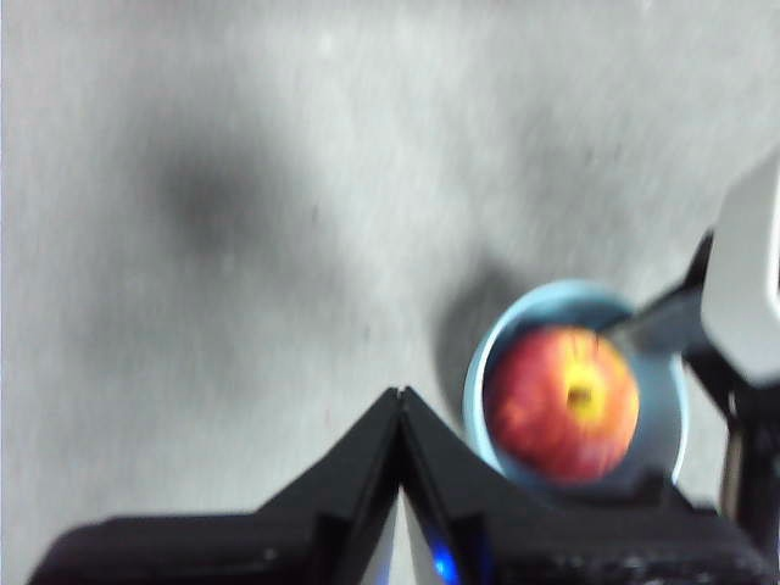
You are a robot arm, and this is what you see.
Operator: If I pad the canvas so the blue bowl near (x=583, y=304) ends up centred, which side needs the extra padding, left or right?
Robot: right
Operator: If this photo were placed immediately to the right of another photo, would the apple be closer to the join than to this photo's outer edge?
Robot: no
